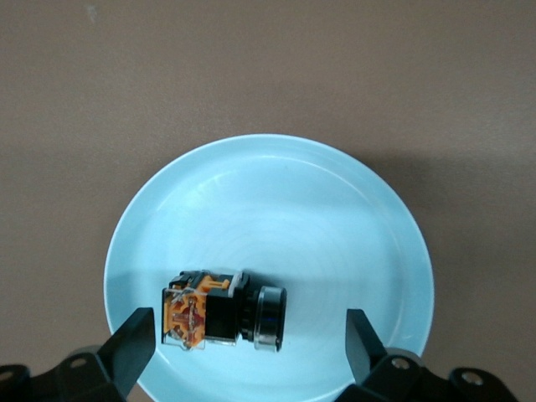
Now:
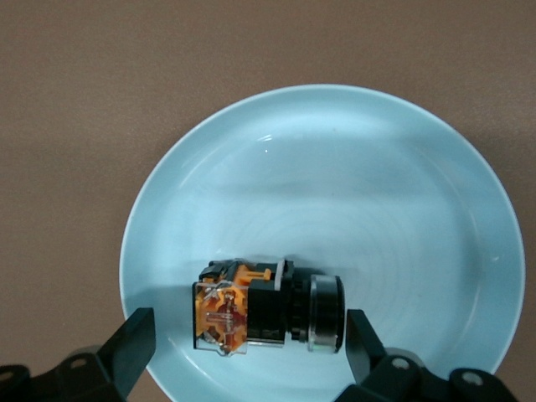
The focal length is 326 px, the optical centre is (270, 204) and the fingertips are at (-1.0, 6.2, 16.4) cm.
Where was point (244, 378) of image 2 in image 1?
[203, 371]
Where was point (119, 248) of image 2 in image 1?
[105, 257]
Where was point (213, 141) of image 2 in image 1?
[187, 173]
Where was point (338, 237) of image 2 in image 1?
[288, 255]
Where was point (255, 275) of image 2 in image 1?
[215, 284]
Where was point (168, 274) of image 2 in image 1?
[145, 280]
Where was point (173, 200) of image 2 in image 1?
[152, 219]
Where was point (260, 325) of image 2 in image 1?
[216, 326]
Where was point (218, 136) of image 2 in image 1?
[190, 170]
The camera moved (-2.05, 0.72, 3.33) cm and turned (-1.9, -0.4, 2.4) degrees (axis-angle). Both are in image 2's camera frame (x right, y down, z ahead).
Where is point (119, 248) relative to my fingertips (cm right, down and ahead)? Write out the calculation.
In image 1: (105, 257)
Lens distortion: small
Without the rotation = (105, 257) rotated by (1.9, 0.4, -2.4) degrees = (111, 253)
Parallax in x = 111 - 119 = -8 px, too small to triangulate
Depth by eye ≈ 17.3 cm
Right of the camera = (x - centre x) · depth / focal length = (119 - 270) · 17.3 / 326 = -8.0 cm
Down from the camera = (y - centre y) · depth / focal length = (248 - 204) · 17.3 / 326 = 2.3 cm
From the fingertips = (right, down, depth) - fingertips = (-8.0, 2.3, 17.3) - (-1.0, 6.2, 16.4) = (-7.0, -3.9, 0.9) cm
Would the fingertips close on that exact spot? no
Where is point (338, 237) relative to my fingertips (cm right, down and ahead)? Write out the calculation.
In image 1: (288, 255)
Lens distortion: small
Without the rotation = (288, 255) rotated by (1.9, 0.4, -2.4) degrees = (292, 243)
Parallax in x = 292 - 338 = -46 px
Pixels from centre = 292 - 270 = 22 px
Depth = (focal length · move right - pixels from centre · move ahead) / parallax = (326 · (-2.05) - 22 · 3.33) / (-46) = (-668.3 - 73.26) / (-46) = -741.56 / (-46) = 16.1 cm
Right of the camera = (x - centre x) · depth / focal length = (338 - 270) · 16.1 / 326 = 3.4 cm
Down from the camera = (y - centre y) · depth / focal length = (237 - 204) · 16.1 / 326 = 1.6 cm
From the fingertips = (right, down, depth) - fingertips = (3.4, 1.6, 16.1) - (-1.0, 6.2, 16.4) = (4.4, -4.6, -0.3) cm
Would the fingertips close on that exact spot? no
